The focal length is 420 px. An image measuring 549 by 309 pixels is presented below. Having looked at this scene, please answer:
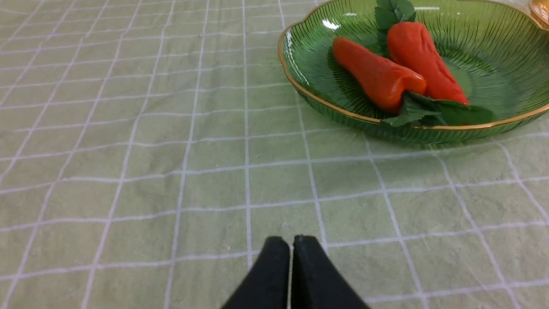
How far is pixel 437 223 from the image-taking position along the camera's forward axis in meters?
0.270

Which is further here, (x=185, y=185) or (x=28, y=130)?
(x=28, y=130)

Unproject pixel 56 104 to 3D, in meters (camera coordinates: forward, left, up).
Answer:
(0.404, 0.205, 0.047)

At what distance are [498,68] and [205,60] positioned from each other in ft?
0.951

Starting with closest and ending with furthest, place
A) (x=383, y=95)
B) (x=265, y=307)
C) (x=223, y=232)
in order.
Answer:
(x=265, y=307), (x=223, y=232), (x=383, y=95)

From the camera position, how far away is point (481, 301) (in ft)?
0.751

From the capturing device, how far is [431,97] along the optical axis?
1.131 ft

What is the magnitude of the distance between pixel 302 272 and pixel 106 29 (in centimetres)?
51.1

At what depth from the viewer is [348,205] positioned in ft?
0.941

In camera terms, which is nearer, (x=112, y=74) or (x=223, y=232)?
(x=223, y=232)

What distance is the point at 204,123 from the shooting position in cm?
36.8

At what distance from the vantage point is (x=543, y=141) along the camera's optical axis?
0.322 m

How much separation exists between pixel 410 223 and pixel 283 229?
82mm

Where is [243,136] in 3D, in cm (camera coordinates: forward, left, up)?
(35.1, 2.6, 1.5)

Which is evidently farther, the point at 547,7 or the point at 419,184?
the point at 547,7

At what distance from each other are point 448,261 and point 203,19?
411 mm

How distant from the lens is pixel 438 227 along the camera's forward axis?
26.8 cm

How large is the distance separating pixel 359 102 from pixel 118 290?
24.2cm

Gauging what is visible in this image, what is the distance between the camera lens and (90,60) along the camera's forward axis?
1.531 feet

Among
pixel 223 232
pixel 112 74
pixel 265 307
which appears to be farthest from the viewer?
pixel 112 74

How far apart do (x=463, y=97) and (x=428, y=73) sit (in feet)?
0.123

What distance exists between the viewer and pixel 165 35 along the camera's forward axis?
503mm

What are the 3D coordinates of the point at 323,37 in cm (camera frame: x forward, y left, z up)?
(43.7, -5.1, 12.1)
